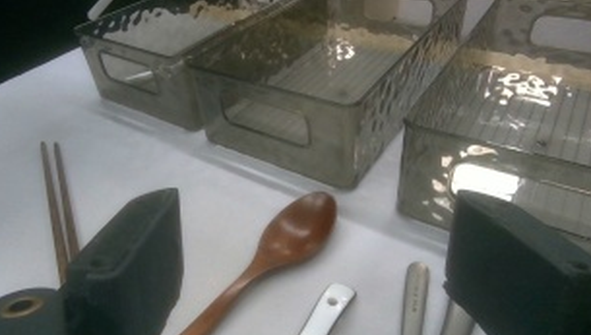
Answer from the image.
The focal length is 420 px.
**Next: the spot at <454, 22> or the brown wooden spoon near <254, 274>, which is closer to the camera?**
brown wooden spoon near <254, 274>

**Guess how far the spot at <39, 194> is from the lens. Give it in metres.**
0.345

**Could you check which is nearer to the camera, the spot at <504, 254> or the spot at <78, 130>?**
spot at <504, 254>

